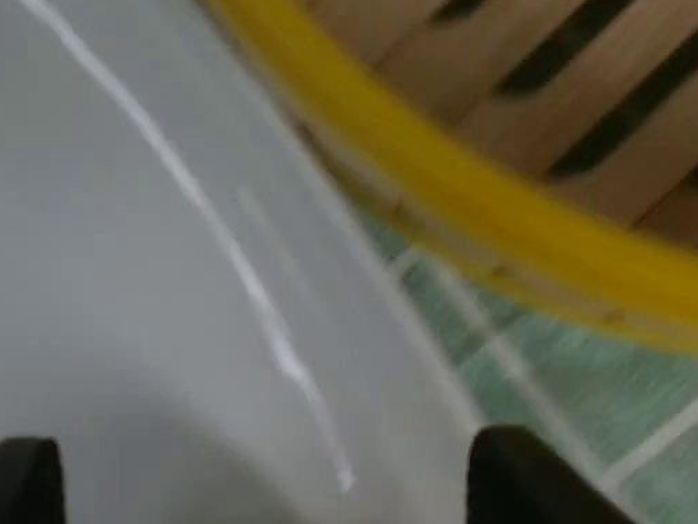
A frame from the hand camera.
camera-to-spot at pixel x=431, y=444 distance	20.2 cm
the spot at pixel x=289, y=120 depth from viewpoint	20.2 cm
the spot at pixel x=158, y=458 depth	20.8 cm
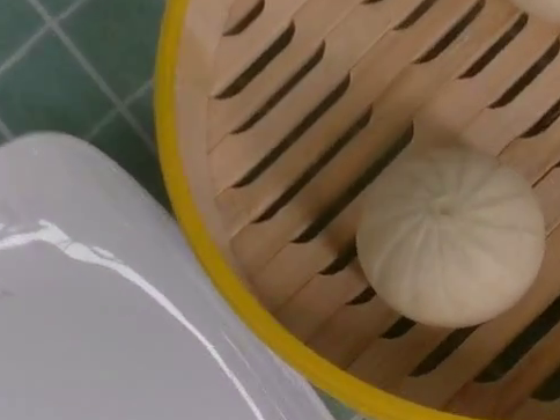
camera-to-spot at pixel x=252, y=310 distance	28.0 cm
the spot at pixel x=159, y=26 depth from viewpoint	39.8 cm
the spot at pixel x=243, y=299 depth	28.3 cm
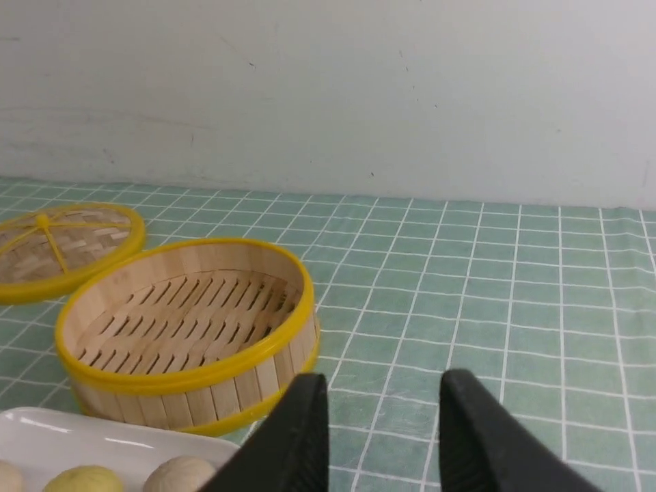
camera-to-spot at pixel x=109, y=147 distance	94.7 cm
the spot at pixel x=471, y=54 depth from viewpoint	72.3 cm
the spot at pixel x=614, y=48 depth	68.0 cm
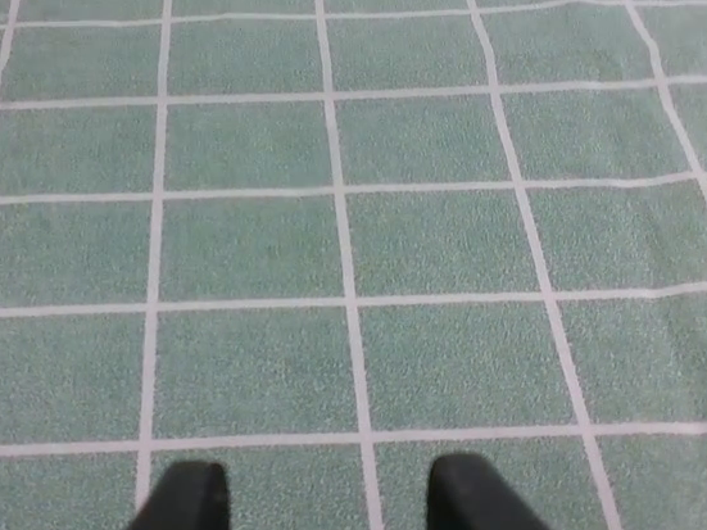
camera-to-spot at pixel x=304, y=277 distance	27.8 cm
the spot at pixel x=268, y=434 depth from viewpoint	24.6 cm
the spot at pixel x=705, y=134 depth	32.4 cm
